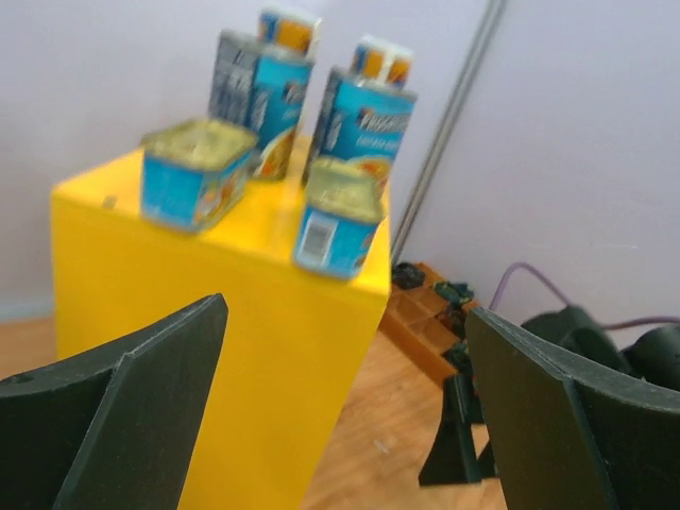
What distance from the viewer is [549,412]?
8.6 centimetres

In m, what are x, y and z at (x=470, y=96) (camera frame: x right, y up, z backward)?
(0.279, 0.367, -0.931)

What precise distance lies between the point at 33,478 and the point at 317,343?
247 mm

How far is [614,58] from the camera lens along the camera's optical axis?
2.373ft

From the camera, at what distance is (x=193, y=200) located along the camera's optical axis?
259mm

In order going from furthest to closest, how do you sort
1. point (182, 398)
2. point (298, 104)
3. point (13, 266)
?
point (13, 266) → point (298, 104) → point (182, 398)

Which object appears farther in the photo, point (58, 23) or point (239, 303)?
point (58, 23)

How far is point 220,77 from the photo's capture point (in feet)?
1.131

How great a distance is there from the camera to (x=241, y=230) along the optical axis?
300 millimetres

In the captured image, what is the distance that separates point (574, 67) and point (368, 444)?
0.763 metres

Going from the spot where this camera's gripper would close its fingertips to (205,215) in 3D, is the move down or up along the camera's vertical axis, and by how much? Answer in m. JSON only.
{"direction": "up", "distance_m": 0.047}

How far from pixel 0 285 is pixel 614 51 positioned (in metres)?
1.063

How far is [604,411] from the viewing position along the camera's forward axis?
0.068 m

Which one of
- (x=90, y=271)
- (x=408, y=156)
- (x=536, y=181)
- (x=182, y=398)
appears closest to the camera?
(x=182, y=398)

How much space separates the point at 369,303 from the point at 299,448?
0.551 feet

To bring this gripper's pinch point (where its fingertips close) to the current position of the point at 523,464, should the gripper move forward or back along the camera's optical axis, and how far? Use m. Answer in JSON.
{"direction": "back", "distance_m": 0.051}

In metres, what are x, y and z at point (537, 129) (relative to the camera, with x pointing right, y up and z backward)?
(0.385, 0.262, -0.832)

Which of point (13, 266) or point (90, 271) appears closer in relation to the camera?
point (90, 271)

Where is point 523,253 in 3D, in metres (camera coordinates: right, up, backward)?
(0.376, 0.012, -0.880)

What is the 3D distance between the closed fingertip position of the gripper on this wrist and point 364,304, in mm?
140

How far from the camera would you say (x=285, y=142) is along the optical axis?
38.2 cm

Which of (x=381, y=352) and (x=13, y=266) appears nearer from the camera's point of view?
(x=13, y=266)

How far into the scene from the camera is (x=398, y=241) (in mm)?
1107

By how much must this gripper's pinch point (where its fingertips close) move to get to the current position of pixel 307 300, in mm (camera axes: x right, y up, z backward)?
(-26, -10, -140)

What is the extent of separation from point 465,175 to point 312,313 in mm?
767

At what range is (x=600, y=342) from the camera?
320 millimetres

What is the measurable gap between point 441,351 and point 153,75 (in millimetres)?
653
